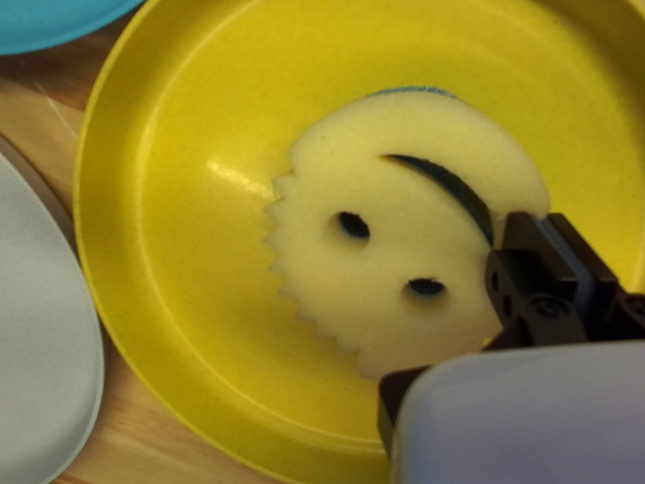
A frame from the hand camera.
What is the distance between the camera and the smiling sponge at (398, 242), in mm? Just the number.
163

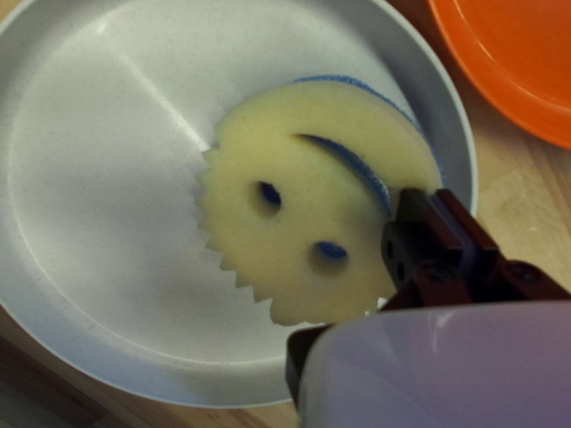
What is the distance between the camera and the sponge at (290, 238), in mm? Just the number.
184

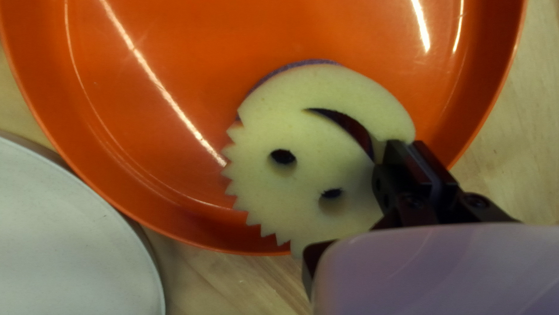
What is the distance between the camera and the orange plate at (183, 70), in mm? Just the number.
175

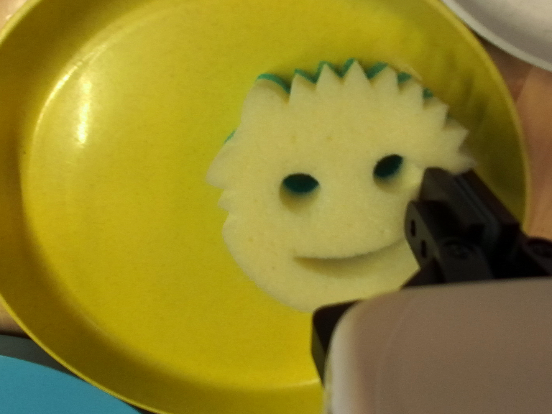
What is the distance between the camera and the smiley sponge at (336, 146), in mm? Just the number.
147

